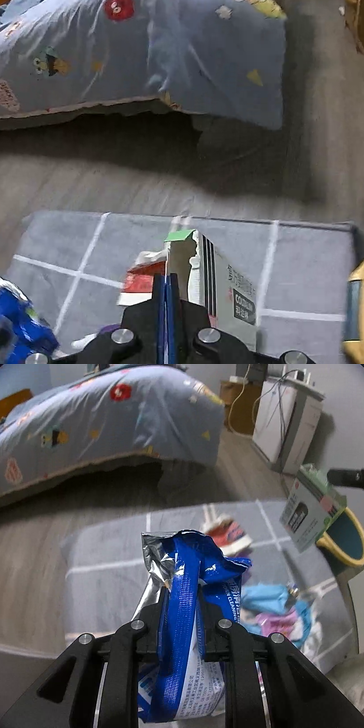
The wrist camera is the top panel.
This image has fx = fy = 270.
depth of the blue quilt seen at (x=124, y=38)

22.1 inches

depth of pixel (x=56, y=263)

14.7 inches

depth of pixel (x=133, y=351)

2.7 inches

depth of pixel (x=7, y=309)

7.2 inches

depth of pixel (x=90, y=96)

28.4 inches

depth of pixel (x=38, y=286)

13.9 inches

